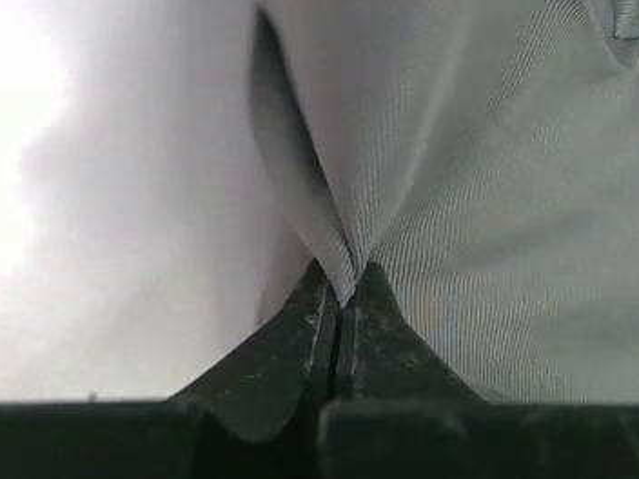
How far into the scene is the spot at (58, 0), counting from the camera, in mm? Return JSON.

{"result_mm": 192}

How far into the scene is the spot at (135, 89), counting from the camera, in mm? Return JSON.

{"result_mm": 203}

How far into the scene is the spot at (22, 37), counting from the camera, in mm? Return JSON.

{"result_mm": 192}

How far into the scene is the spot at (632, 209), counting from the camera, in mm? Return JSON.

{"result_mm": 246}

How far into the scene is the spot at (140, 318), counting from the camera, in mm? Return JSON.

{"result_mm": 219}

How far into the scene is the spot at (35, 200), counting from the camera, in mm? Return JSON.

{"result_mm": 203}

